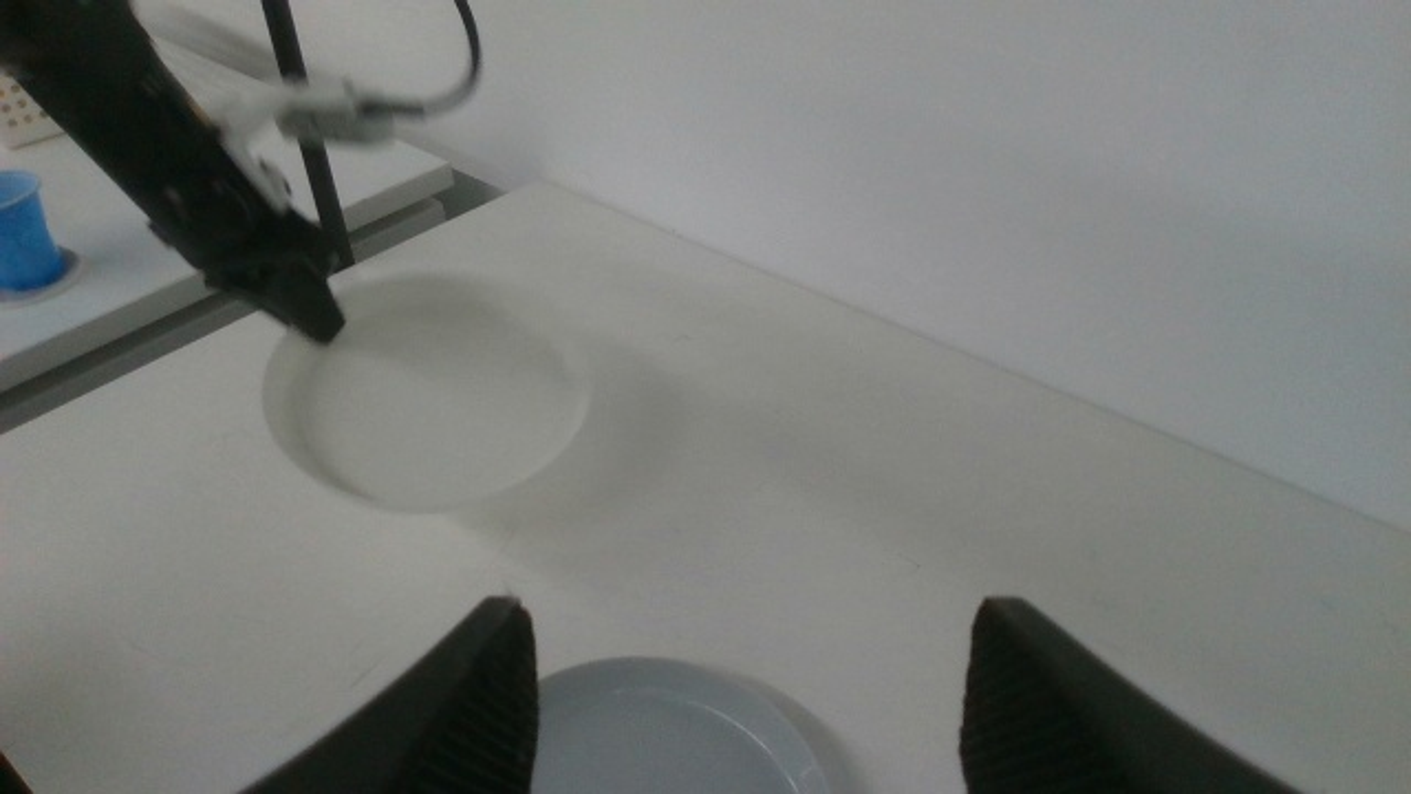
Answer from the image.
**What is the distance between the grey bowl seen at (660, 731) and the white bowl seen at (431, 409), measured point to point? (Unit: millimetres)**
approximately 264 mm

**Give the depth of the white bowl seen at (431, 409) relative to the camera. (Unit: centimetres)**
approximately 64.1 cm

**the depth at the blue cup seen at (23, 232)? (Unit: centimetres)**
approximately 79.4 cm

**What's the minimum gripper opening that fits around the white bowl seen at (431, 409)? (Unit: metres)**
approximately 0.171 m

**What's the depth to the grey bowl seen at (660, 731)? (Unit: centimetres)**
approximately 49.5 cm

